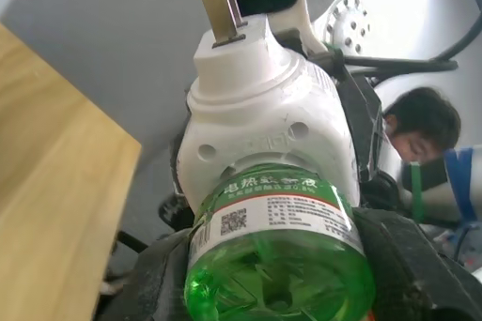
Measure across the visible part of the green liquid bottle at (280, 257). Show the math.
True span ≈ 3.8 cm
Endpoints: (189, 257), (365, 257)
Span in pixels = 365 - 189 = 176 px
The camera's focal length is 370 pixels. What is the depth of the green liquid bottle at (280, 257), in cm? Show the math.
Depth = focal length × true span / span in pixels = 370 × 3.8 / 176 = 8.0 cm
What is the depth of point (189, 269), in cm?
8.0
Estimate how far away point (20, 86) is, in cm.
37.1
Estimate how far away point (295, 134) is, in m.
0.099
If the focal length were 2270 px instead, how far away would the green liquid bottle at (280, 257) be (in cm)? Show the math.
Depth = focal length × true span / span in pixels = 2270 × 3.8 / 176 = 49.0 cm
